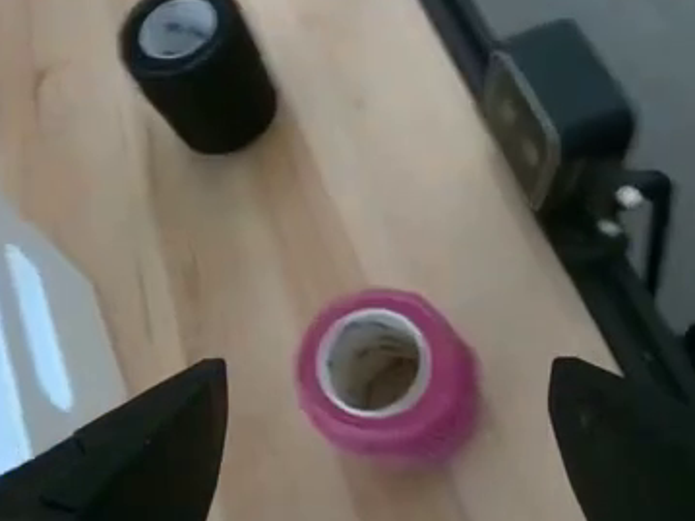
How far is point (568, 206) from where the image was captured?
0.208 m

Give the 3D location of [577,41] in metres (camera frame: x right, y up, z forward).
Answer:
(0.069, 0.065, 0.190)

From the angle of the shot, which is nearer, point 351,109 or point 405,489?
point 405,489

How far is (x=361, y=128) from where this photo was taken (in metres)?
0.260

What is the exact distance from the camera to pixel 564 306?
0.705 ft

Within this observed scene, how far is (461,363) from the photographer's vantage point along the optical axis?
0.162 metres

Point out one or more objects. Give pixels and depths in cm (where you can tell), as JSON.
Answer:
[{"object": "small pink fabric tape roll", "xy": [386, 374]}, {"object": "black tape roll", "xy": [198, 64], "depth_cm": 22.4}]

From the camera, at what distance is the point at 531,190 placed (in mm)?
214

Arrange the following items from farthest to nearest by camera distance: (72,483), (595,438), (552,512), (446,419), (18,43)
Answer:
(18,43)
(552,512)
(446,419)
(595,438)
(72,483)

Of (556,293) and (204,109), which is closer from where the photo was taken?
(556,293)

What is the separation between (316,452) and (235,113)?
5.27 inches

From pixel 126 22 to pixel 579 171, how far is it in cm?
17.4

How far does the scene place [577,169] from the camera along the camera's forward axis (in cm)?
18.8

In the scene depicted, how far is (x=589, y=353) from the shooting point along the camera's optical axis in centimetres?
20.7

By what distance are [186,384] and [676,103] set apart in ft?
3.738

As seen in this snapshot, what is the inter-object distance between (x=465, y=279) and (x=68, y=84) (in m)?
0.217

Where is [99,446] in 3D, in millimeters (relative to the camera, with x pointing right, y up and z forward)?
(-28, -21, 70)

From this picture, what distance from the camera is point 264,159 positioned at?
0.864 ft
